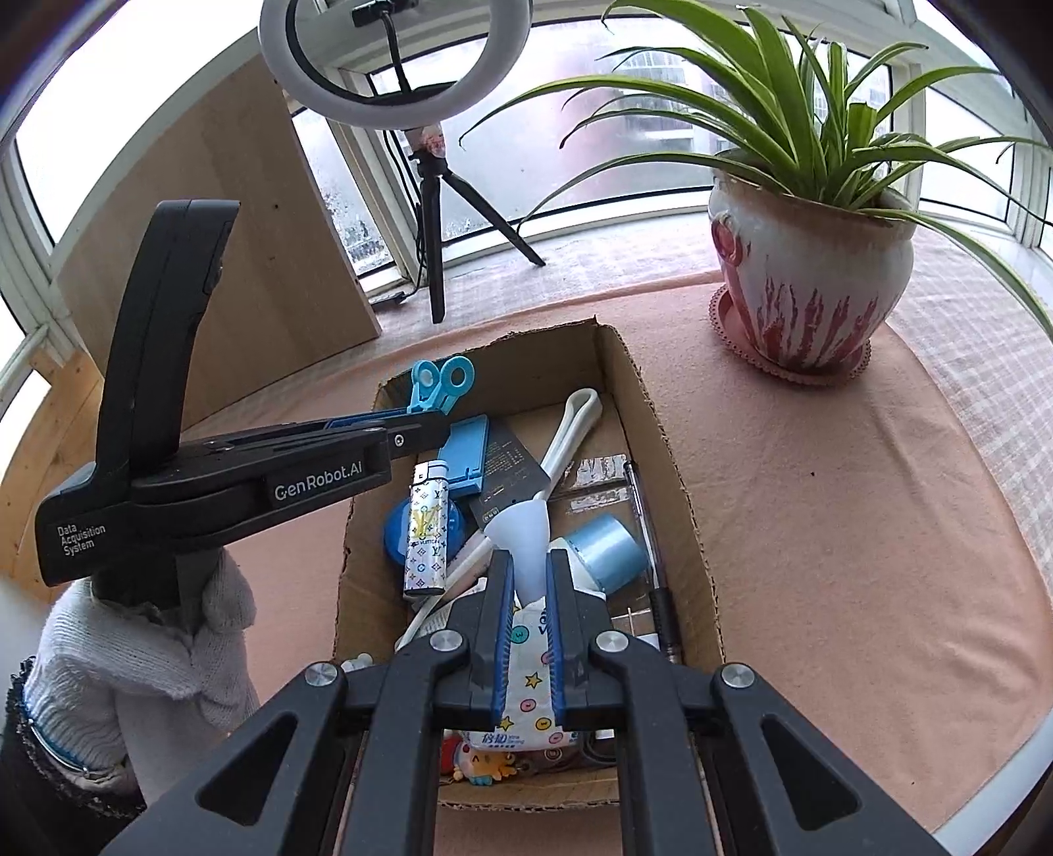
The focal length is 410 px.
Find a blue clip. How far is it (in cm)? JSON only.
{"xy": [436, 390], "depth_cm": 19.0}
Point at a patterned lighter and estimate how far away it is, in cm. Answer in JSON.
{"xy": [429, 494], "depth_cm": 22.8}
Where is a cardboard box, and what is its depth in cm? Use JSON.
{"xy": [524, 373], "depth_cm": 28.2}
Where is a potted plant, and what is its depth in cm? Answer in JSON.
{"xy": [813, 230], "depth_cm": 15.8}
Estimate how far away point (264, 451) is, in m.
0.096
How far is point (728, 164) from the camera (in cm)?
15.2
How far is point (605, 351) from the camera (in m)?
0.266
